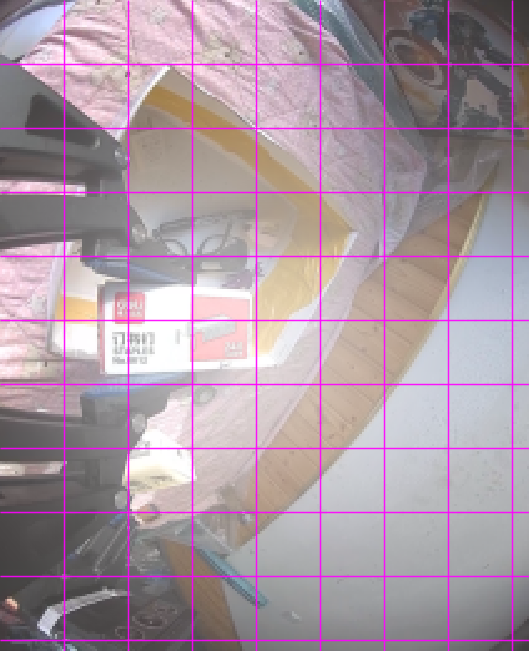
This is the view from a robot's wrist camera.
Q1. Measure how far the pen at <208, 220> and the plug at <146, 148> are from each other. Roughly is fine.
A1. ~121 mm

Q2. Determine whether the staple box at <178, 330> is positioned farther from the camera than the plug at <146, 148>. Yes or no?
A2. No

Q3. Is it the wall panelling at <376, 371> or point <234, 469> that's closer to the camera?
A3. The wall panelling at <376, 371>

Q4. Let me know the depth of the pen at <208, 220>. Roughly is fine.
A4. ~300 mm

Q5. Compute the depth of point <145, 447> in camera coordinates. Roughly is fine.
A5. ~123 mm

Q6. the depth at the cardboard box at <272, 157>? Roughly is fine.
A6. ~225 mm

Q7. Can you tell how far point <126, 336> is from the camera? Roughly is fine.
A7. ~95 mm

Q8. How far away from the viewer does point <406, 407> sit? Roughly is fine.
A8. ~588 mm

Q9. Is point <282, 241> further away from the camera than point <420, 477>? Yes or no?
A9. No

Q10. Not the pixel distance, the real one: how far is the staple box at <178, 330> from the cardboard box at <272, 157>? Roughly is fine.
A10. ~213 mm

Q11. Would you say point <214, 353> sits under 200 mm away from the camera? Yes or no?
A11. Yes

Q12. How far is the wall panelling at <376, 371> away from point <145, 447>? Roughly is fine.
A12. ~641 mm

